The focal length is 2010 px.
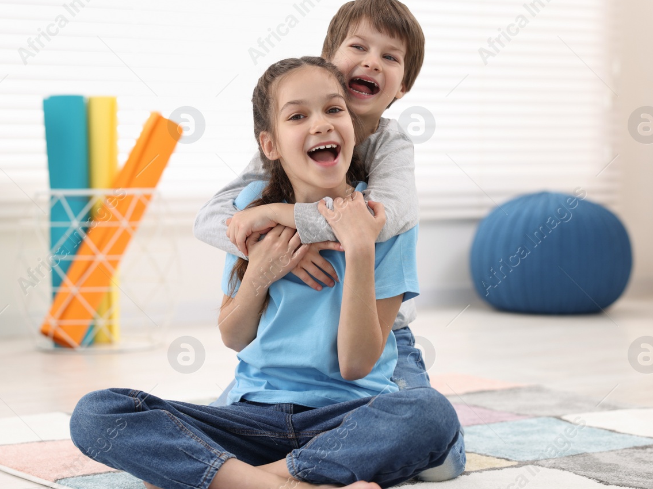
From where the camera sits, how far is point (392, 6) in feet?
9.19

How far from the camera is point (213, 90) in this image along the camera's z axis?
6315 millimetres

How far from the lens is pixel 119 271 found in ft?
18.8

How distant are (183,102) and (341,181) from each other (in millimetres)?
3809

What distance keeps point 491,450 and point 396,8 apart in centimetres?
70

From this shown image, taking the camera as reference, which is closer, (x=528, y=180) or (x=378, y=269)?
(x=378, y=269)

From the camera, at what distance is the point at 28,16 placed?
5789mm

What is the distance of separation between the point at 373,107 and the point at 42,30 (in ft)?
10.5

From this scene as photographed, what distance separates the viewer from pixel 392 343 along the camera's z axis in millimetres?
2626

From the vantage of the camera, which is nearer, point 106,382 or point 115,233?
point 106,382

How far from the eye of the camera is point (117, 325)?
17.9ft

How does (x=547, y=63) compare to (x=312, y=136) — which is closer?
(x=312, y=136)

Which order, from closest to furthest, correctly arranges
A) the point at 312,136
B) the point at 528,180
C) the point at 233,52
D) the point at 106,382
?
the point at 312,136 < the point at 106,382 < the point at 233,52 < the point at 528,180

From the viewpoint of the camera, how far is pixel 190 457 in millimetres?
2325

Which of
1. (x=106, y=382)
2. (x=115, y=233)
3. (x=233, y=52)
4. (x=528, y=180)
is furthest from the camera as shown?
(x=528, y=180)

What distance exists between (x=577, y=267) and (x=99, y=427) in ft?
14.3

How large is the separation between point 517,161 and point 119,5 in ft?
7.18

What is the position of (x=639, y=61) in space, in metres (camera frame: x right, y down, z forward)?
(1.29, -0.76, 8.30)

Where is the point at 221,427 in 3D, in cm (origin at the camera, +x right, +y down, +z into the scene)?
(-13, 22, 244)

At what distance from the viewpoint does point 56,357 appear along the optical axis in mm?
5059

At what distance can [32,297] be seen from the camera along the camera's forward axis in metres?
5.81

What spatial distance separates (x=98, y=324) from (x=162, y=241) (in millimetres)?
883

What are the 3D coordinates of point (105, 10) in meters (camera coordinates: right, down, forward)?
(-0.66, -0.70, 6.01)
